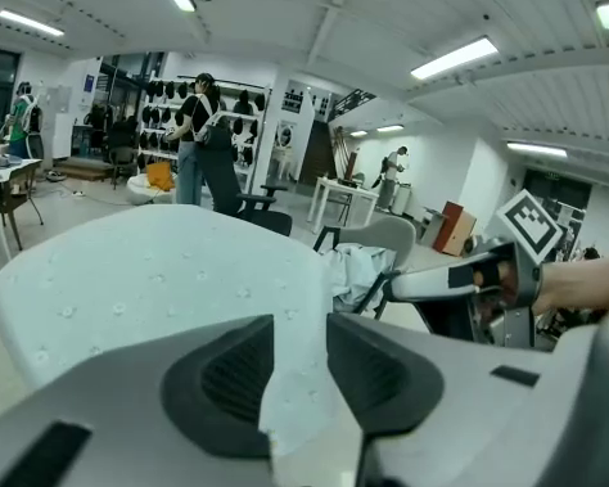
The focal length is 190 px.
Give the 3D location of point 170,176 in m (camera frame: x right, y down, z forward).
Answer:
(-2.042, -0.974, 2.453)

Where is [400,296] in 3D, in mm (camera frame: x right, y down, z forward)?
(92, 52, 176)

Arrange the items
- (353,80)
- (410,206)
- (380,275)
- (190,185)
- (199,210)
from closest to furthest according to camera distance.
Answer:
(199,210) → (380,275) → (190,185) → (353,80) → (410,206)

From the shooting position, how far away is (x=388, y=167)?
4.33 metres

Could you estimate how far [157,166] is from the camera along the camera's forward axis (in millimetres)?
2426

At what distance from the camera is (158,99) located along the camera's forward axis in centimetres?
214.6

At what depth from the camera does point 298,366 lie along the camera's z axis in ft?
0.78

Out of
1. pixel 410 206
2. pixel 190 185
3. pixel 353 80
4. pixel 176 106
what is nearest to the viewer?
pixel 190 185

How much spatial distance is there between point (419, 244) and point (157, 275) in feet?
14.02

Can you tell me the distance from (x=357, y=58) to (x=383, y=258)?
3415 mm

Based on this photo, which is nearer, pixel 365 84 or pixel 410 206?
pixel 365 84

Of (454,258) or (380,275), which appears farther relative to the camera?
(454,258)

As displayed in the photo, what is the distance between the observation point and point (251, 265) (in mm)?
410

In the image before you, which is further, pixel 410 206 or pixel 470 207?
pixel 410 206

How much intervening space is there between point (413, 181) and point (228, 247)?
5.21m

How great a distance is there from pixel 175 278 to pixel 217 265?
0.09 meters

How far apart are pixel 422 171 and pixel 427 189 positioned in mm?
519

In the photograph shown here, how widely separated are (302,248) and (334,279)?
395mm

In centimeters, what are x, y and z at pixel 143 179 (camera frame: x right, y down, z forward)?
(-237.7, -89.0, 223.2)

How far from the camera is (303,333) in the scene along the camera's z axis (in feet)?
0.95

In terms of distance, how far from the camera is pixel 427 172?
3.99m

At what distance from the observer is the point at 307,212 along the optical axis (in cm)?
357.9

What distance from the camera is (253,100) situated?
247.7 centimetres
